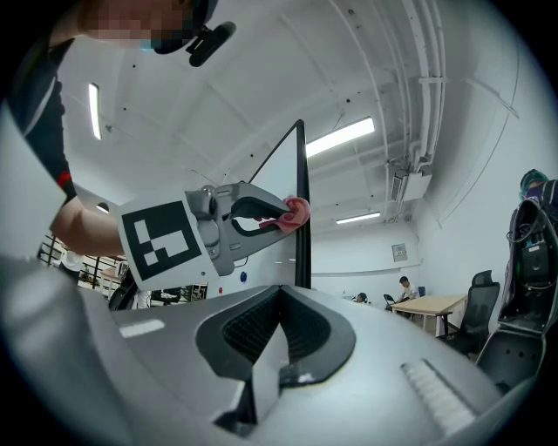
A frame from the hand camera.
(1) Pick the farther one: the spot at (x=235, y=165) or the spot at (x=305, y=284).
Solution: Between the spot at (x=235, y=165) and the spot at (x=305, y=284), the more distant from the lens is the spot at (x=235, y=165).
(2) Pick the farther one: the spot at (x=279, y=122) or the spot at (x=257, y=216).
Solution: Between the spot at (x=279, y=122) and the spot at (x=257, y=216), the more distant from the lens is the spot at (x=279, y=122).
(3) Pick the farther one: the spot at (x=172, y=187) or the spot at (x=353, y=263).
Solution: Between the spot at (x=172, y=187) and the spot at (x=353, y=263), the more distant from the lens is the spot at (x=353, y=263).
